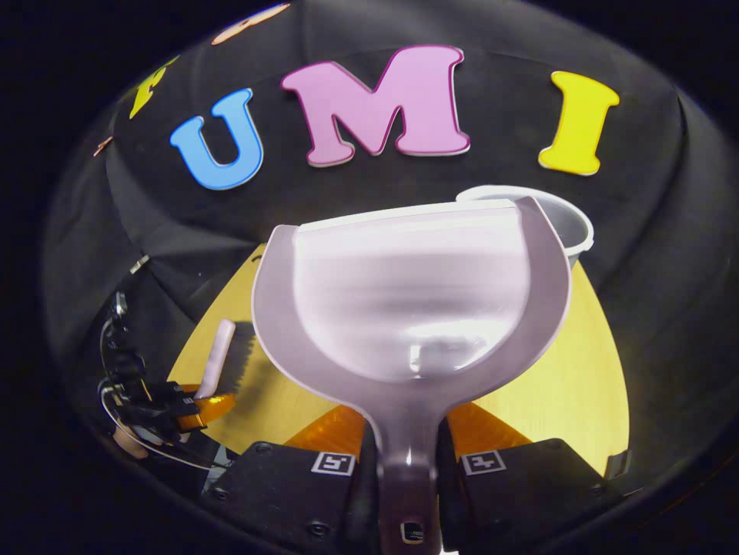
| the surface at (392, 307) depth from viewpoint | 7 inches |
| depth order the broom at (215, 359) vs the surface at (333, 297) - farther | the broom at (215, 359) |
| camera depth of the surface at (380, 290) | 7 inches |
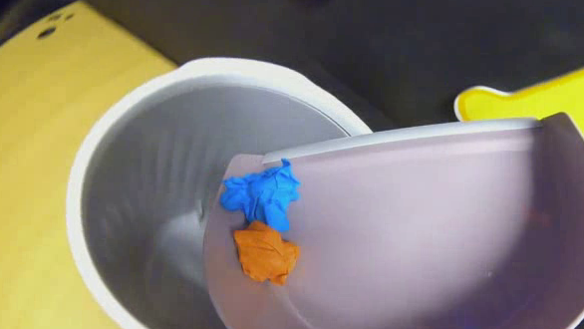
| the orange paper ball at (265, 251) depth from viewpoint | 7 inches |
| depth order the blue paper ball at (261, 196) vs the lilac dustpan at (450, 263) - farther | the blue paper ball |
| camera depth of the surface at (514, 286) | 4 inches |
